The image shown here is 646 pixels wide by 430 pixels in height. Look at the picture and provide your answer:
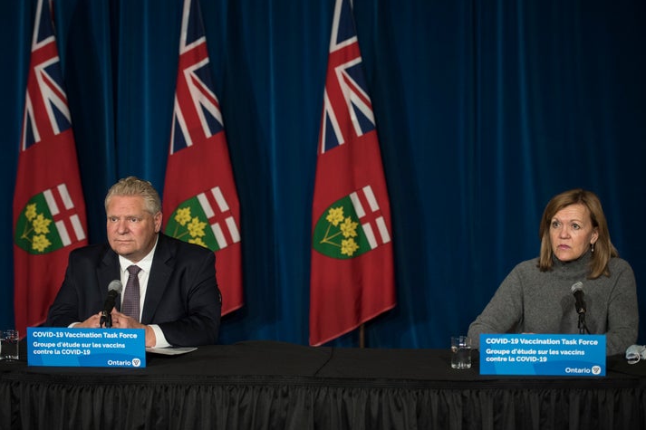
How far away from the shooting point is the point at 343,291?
9.45 metres

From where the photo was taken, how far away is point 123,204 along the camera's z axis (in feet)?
19.3

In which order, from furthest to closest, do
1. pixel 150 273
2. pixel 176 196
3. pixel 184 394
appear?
pixel 176 196, pixel 150 273, pixel 184 394

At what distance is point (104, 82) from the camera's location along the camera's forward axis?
10.3m

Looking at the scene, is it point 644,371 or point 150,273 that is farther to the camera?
point 150,273

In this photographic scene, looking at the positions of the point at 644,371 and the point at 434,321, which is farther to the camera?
the point at 434,321

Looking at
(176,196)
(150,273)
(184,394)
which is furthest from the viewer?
(176,196)

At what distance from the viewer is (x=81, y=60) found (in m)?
10.4

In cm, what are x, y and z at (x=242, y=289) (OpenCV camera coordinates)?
(-53, 48, 956)

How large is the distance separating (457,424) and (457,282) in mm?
5776

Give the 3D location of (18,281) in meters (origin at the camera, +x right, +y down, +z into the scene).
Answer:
(-1.97, 0.43, 9.49)

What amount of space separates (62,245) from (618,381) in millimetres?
5596

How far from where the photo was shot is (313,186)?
33.3 ft

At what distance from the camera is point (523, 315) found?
6.17 m

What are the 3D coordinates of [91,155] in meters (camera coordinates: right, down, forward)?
(-1.64, -0.43, 10.44)

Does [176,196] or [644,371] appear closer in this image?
[644,371]

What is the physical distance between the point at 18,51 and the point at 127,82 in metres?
0.80

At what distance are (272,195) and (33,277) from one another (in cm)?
182

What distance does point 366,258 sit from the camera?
952 centimetres

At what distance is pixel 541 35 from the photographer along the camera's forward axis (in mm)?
9961

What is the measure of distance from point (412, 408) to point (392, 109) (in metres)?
5.90

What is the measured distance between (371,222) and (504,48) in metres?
1.60

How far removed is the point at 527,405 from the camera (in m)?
4.45
